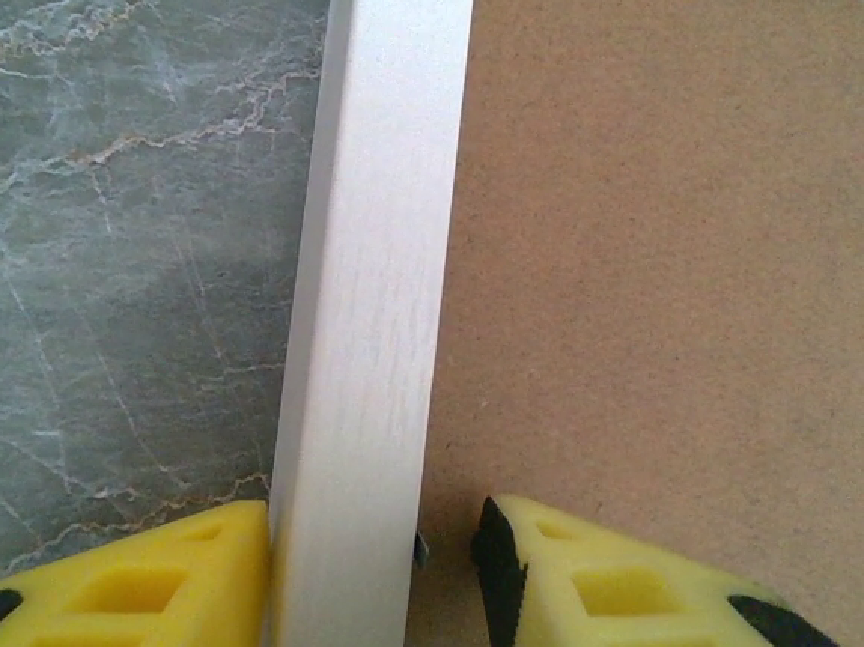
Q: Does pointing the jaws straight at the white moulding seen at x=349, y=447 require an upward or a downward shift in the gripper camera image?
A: up
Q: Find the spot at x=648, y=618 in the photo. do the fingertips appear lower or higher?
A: higher
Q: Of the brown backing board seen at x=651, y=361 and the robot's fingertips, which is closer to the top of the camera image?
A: the brown backing board seen at x=651, y=361
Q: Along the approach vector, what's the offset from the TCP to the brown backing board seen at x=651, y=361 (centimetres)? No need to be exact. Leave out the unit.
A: 3
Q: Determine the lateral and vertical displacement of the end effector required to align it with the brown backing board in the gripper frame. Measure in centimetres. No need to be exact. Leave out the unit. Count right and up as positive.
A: [5, 1]
